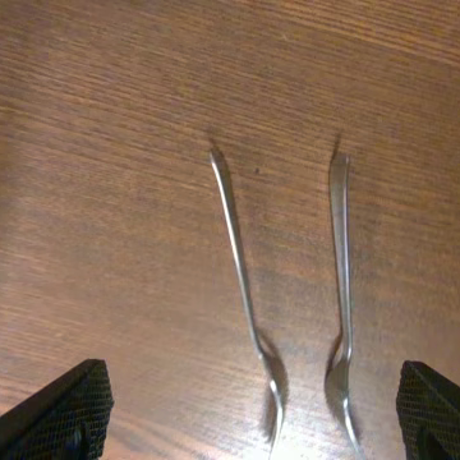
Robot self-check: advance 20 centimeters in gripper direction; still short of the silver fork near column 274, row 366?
no

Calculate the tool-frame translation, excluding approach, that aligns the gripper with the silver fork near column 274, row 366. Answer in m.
It's 0.014 meters to the right and 0.112 meters down in the gripper's frame.

